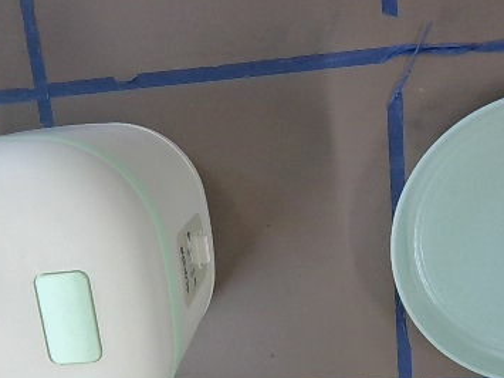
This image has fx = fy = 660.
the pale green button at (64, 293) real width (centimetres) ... 2.5
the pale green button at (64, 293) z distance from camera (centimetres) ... 29.8
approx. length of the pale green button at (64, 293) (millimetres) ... 43
